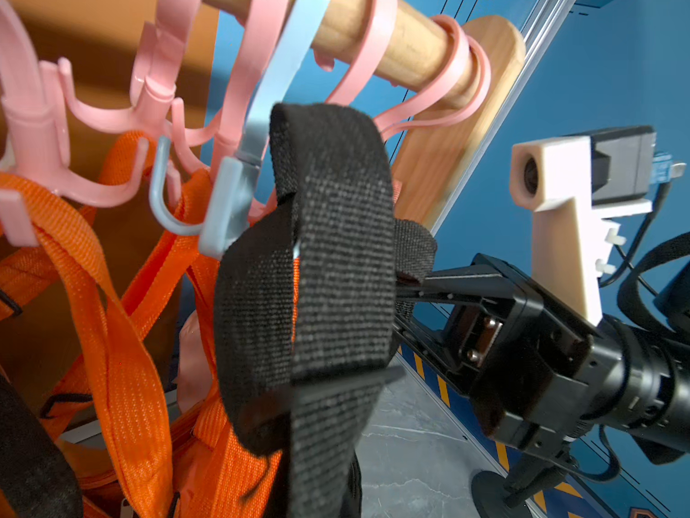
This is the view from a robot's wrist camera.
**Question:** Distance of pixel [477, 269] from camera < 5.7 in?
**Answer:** no

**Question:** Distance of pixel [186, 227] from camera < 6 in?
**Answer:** yes

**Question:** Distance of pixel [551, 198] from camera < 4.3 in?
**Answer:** no

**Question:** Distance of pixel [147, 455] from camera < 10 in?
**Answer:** yes

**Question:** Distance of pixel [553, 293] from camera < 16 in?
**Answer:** yes

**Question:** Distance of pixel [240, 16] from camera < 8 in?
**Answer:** yes

